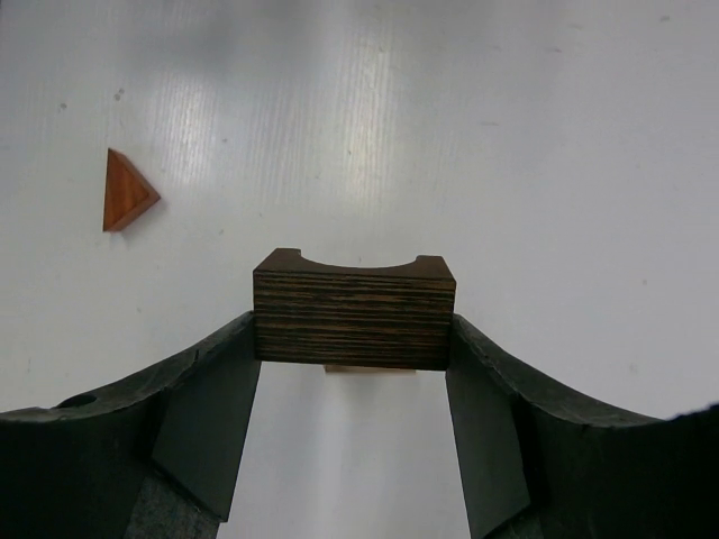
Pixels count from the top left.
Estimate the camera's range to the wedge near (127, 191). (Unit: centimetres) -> 31.1
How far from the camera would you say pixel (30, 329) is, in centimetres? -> 33.3
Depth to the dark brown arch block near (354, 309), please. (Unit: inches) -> 5.4
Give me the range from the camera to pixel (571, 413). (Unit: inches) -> 2.7
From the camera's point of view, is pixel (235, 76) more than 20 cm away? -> Yes
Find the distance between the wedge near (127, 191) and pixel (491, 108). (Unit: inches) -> 11.6
